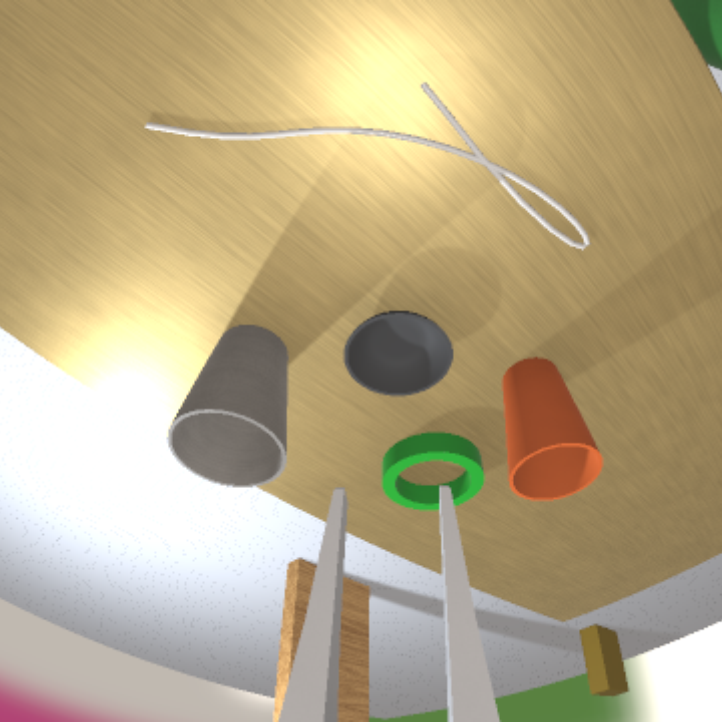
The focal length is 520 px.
The roll of tape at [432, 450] is positioned to the gripper's right.
To be in line with the cup at [542, 428], the fingertips should slide 10.4 cm to the right.
The gap between the jaw tips and the cup at [243, 392] is about 22.7 cm.
For alignment with the point at [432, 277], the direction of travel is right.
Straight-line range from the fingertips to the bowl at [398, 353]: 28.8 cm.
